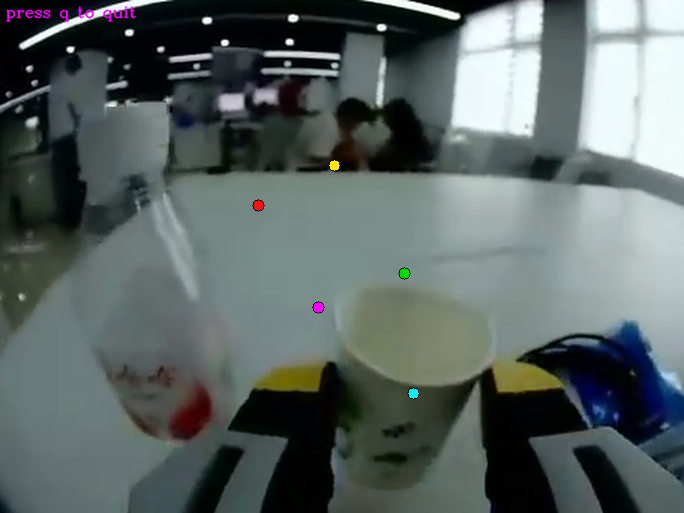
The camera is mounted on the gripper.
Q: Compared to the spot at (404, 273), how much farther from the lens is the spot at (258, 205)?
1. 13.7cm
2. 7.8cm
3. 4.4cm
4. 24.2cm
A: 4. 24.2cm
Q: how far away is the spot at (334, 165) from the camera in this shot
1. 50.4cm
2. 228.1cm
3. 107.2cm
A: 2. 228.1cm
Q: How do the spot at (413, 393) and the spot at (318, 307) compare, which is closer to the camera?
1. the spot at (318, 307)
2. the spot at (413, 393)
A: 2. the spot at (413, 393)
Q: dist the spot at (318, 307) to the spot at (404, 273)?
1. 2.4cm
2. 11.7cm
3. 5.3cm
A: 2. 11.7cm
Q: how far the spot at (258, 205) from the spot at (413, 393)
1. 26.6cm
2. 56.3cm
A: 2. 56.3cm
